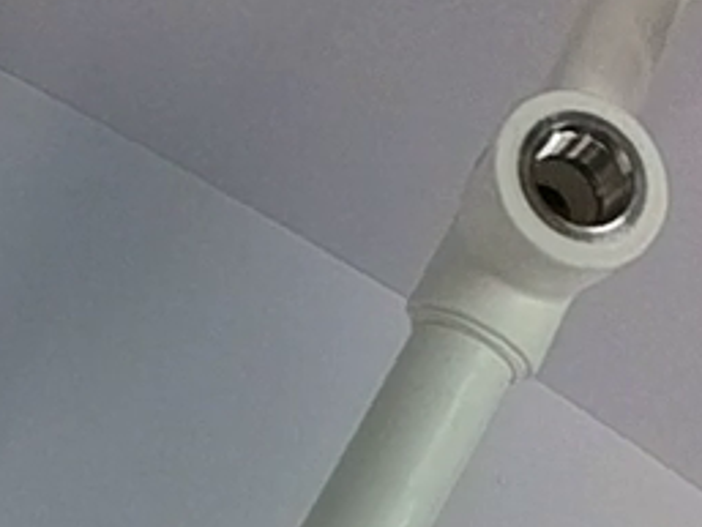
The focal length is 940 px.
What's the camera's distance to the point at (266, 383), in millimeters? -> 685 millimeters
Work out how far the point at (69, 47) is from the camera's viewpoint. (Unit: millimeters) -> 695 millimeters
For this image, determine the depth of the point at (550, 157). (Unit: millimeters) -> 189 millimeters
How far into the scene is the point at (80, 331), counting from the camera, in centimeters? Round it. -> 65 centimeters
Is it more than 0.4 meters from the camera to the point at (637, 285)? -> yep
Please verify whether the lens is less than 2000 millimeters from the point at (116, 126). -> yep
